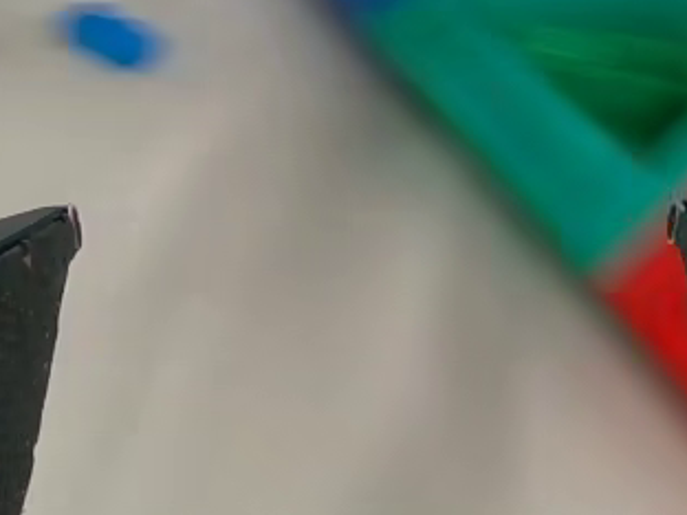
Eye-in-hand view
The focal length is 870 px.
Checking: how far is the spot at 670,58 from my camera right now in meters? Answer: 0.305
Depth reading at the spot at 353,509 in meters? Answer: 0.193
what depth is the spot at 56,86 at
Measure in meters. Answer: 0.287
How far does the spot at 25,428 lie from the point of view of this shot in meters? Answer: 0.085
Estimate how far from the lens the spot at 335,251 is. Measure in meters. Answer: 0.249
